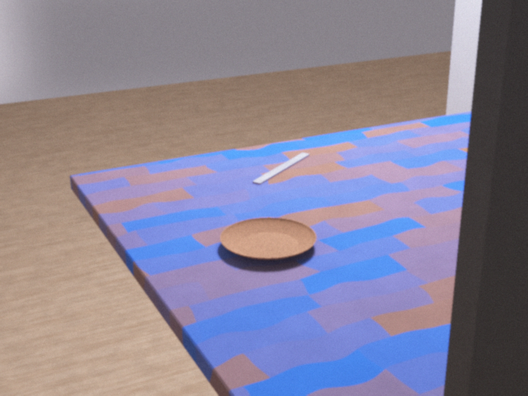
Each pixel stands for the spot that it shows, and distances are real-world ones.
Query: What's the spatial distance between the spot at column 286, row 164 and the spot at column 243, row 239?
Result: 35 cm.
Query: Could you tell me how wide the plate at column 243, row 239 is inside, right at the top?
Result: 14 cm.
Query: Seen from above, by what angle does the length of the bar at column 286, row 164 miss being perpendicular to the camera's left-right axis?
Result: 32 deg.
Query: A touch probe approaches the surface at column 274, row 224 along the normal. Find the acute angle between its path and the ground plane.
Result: 62 deg.
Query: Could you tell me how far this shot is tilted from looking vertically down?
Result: 68 deg.
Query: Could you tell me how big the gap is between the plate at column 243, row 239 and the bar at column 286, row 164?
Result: 19 cm.
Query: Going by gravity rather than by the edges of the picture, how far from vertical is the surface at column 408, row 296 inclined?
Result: 90 deg.
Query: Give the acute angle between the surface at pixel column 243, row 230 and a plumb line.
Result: 65 deg.
